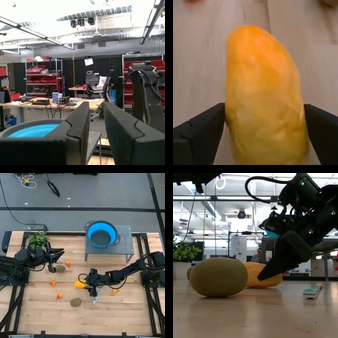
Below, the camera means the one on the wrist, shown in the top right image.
Lining the jaws up with the fruit at pixel (263, 91) requires a translation of 0 centimetres left and 2 centimetres up.
